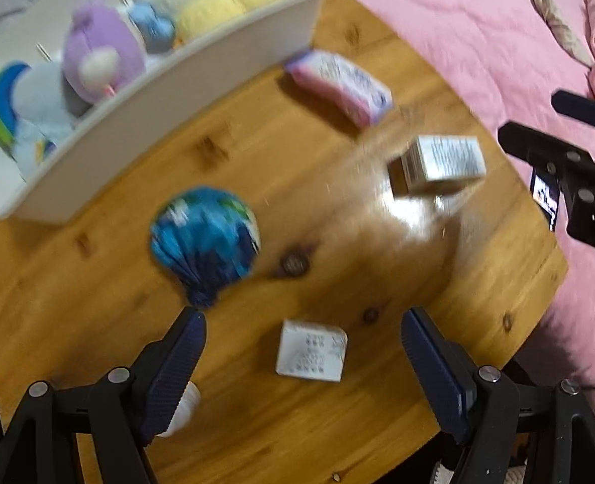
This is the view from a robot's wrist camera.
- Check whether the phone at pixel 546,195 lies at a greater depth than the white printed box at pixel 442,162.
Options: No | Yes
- Yes
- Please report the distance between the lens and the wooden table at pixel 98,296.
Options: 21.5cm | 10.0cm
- 21.5cm
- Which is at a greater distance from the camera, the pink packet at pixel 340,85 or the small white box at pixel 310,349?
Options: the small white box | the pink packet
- the pink packet
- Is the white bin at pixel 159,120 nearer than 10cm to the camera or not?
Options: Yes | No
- No
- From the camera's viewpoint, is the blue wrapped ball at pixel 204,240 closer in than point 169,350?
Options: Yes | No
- No
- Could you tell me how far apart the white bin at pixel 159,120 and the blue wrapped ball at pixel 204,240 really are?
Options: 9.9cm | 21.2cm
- 9.9cm
